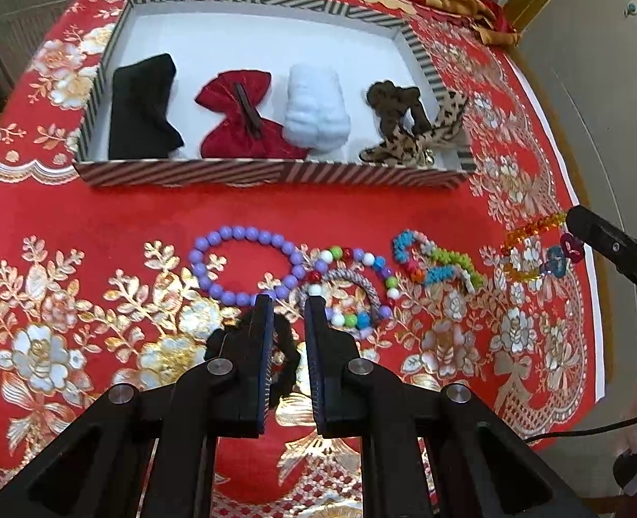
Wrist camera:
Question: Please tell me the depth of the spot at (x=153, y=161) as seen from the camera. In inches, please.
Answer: The spot at (x=153, y=161) sits about 6.8 in away.

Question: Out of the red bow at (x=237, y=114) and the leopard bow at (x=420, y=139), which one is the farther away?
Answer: The leopard bow lies farther out.

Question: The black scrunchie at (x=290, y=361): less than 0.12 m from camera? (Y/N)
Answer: N

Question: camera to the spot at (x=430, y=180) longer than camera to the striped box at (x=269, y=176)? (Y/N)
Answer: Y

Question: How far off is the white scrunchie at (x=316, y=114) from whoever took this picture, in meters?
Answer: Maybe 0.218 m.

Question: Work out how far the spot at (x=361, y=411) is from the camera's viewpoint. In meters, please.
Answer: I'd estimate 0.073 m.

